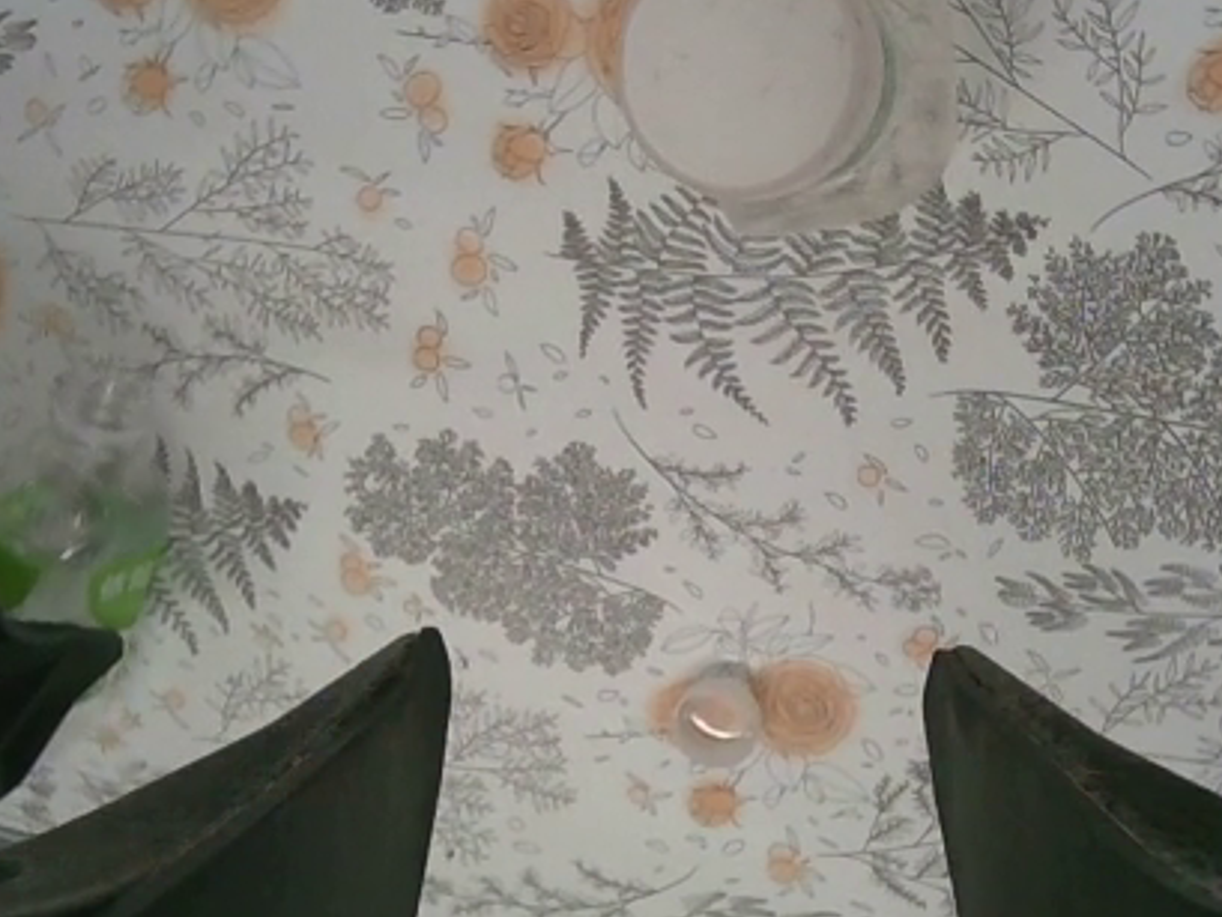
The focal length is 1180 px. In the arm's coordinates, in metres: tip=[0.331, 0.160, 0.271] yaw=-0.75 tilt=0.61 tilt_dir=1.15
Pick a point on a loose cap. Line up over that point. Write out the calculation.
Loose cap: pixel (715, 706)
Spot straight below the gripper: (867, 350)
Offset right in the picture ≈ -0.049 m
Offset up in the picture ≈ -0.133 m
Picture right, in the arm's axes = (cos(yaw), sin(yaw)) = (cos(-0.75), sin(-0.75)) = (0.732, -0.682)
Picture up, in the arm's axes = (-sin(yaw), cos(yaw)) = (0.682, 0.732)
Move = offset right * picture right + offset up * picture up = -0.049 * (0.732, -0.682) + (-0.133) * (0.682, 0.732) = (-0.127, -0.064) m
New position = tip + move = (0.331, 0.160) + (-0.127, -0.064) = (0.204, 0.096) m
Length of the move = sqrt((-0.127)^2 + (-0.064)^2) = 0.142 m
Lined up to begin with (within 0.02 m)? 0.142 >= 0.02, so no
